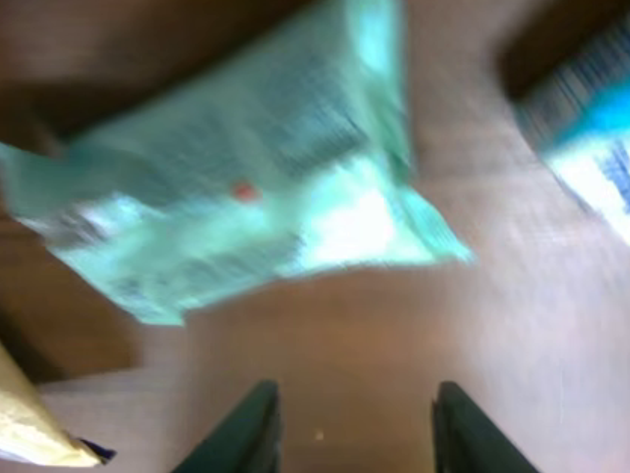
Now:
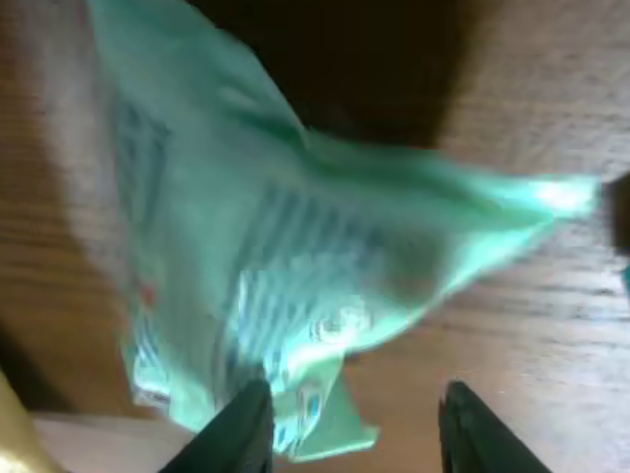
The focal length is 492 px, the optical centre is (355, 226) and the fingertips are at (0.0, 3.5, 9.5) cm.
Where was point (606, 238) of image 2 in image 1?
[495, 88]
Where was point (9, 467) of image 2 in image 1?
[19, 415]
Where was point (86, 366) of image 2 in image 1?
[71, 322]
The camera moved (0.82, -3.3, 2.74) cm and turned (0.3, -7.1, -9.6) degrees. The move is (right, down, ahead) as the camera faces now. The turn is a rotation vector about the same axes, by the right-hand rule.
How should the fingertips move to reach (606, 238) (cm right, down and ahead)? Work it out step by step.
Match in image 1: (495, 88)
Lens distortion: small
With the camera's turn undone = (495, 88) rotated by (-0.3, 7.1, 9.6) degrees = (585, 116)
Shift in y = 116 - 238 = -122 px
Pixels from centre = 116 - 226 = -110 px
Depth = (focal length × move down - pixels from centre × move ahead) / shift = (492 × (-3.3) - (-110) × 2.74) / (-122) = (-1623.6 - (-301.4)) / (-122) = -1322.2 / (-122) = 10.8 cm
Right of the camera = (x - centre x) × depth / focal length = (606 - 355) × 10.8 / 492 = 5.5 cm
Down from the camera = (y - centre y) × depth / focal length = (238 - 226) × 10.8 / 492 = 0.3 cm
From the fingertips = (right, down, depth) - fingertips = (5.5, 0.3, 10.8) - (0.0, 3.5, 9.5) = (5.5, -3.2, 1.3) cm
Would closing now pinch that exact spot? no
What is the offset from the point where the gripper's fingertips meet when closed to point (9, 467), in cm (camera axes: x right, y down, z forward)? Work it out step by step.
Match in image 1: (19, 415)
Lens distortion: small
With the camera's turn undone = (19, 415) rotated by (-0.3, 7.1, 9.6) degrees = (77, 354)
Shift in y = 354 - 467 = -113 px
Pixels from centre = 354 - 226 = 128 px
Depth = (focal length × move down - pixels from centre × move ahead) / shift = (492 × (-3.3) - 128 × 2.74) / (-113) = (-1623.6 - 350.72) / (-113) = -1974.32 / (-113) = 17.5 cm
Right of the camera ≈ -12.5 cm
Down from the camera ≈ 8.8 cm
From the fingertips = (right, down, depth) - fingertips = (-12.5, 8.8, 17.5) - (0.0, 3.5, 9.5) = (-12.5, 5.3, 8.0) cm
Would closing now pinch that exact spot? no
